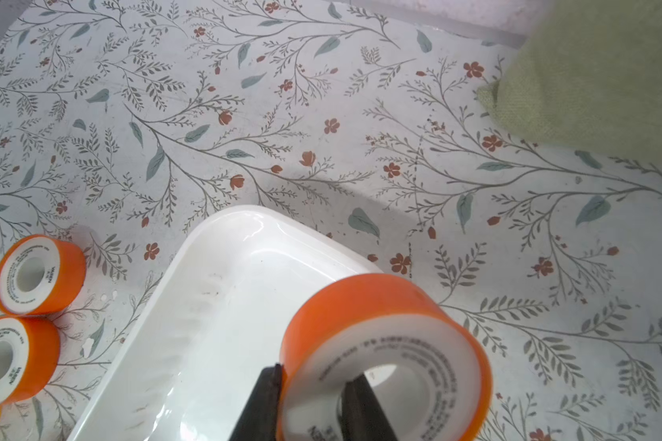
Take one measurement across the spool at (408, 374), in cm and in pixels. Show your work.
Physical size ≈ 7.0 cm
Edges: (283, 374), (491, 374)
Size in the image = 491 - 283 = 208 px
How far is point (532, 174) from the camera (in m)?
0.231
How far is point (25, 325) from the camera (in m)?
0.244
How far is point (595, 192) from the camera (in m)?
0.220
